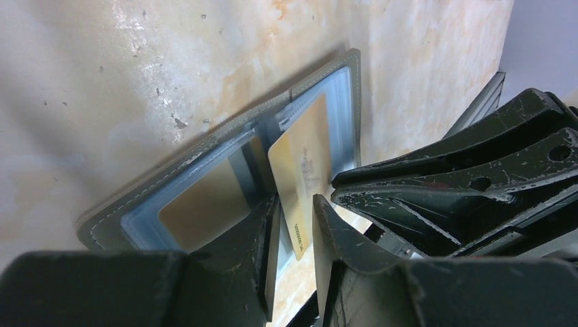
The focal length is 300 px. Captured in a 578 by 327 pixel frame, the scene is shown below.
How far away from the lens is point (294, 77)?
151mm

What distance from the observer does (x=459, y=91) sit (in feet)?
1.26

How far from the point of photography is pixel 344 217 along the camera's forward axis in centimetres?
24.4

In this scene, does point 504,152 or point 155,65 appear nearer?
point 155,65

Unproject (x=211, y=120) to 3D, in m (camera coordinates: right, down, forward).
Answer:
(-0.034, -0.018, 0.122)

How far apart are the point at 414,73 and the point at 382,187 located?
14.4 cm

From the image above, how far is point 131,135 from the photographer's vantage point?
0.10 m

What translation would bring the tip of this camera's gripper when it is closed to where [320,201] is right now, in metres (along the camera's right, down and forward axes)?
(0.012, -0.003, -0.018)

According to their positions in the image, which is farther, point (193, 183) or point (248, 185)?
point (248, 185)

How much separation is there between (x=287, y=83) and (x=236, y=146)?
4.5cm

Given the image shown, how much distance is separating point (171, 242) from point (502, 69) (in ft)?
2.26

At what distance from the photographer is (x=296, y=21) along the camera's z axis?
0.463ft

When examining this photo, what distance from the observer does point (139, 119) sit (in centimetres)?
10.1

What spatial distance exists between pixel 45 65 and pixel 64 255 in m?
0.07

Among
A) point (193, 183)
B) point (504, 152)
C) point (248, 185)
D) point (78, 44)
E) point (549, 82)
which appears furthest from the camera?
point (549, 82)

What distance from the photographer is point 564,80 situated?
53.4 cm

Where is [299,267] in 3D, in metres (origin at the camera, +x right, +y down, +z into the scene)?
(0.004, 0.074, 0.210)

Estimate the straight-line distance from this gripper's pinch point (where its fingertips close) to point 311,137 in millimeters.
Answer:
36

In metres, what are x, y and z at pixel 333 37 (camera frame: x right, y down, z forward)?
(0.022, -0.071, 0.165)

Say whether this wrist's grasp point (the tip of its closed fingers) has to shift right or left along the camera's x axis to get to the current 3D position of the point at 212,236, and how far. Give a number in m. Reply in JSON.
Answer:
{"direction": "left", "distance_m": 0.036}

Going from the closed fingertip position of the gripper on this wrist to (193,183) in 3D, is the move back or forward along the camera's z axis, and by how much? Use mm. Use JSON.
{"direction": "back", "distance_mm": 34}

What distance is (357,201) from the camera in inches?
7.12

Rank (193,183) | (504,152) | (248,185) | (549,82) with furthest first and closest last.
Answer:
(549,82)
(504,152)
(248,185)
(193,183)

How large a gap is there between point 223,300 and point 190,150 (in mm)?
77

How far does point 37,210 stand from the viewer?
0.09 metres

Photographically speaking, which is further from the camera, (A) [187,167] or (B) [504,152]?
(B) [504,152]

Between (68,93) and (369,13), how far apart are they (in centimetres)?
16.7
